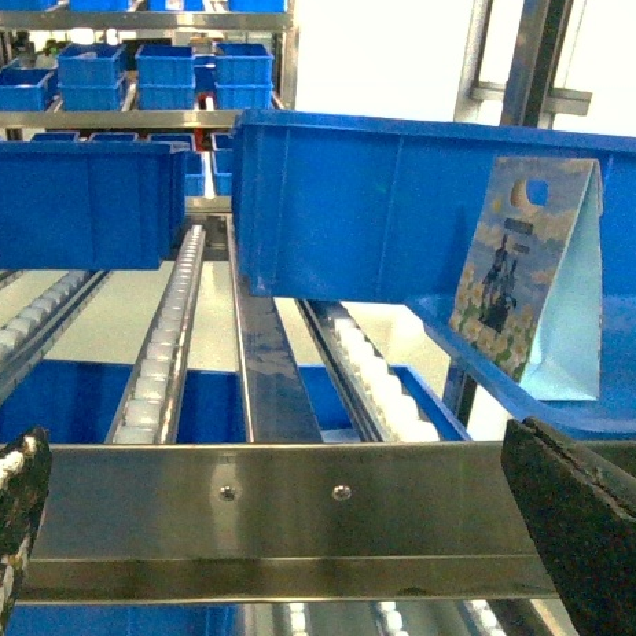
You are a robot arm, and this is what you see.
The axial distance from the jaws to the roller lanes at (x=168, y=320) is 0.389 metres.
For the fingers to line up with the roller lanes at (x=168, y=320), the hand should shift 0.077 metres to the left.
